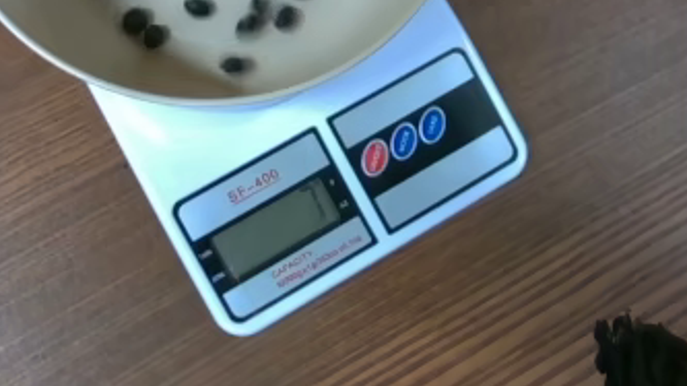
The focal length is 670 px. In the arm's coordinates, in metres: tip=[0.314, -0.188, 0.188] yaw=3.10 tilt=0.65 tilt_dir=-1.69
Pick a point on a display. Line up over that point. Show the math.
Display: pixel (298, 215)
Going straight down, the gripper lands at: (277, 280)
Offset right in the picture ≈ 0.008 m
Offset up in the picture ≈ 0.026 m
Picture right, in the arm's axes = (cos(yaw), sin(yaw)) = (cos(3.10), sin(3.10)) = (-0.999, 0.042)
Picture up, in the arm's axes = (-sin(yaw), cos(yaw)) = (-0.042, -0.999)
Move = offset right · picture right + offset up · picture up = 0.008 · (-0.999, 0.042) + 0.026 · (-0.042, -0.999) = (-0.009, -0.026) m
New position = tip + move = (0.314, -0.188) + (-0.009, -0.026) = (0.305, -0.214) m
Distance to move = √((-0.009)² + (-0.026)²) = 0.028 m
Lined up before the move (within 0.02 m)? 0.028 ≥ 0.02, so no
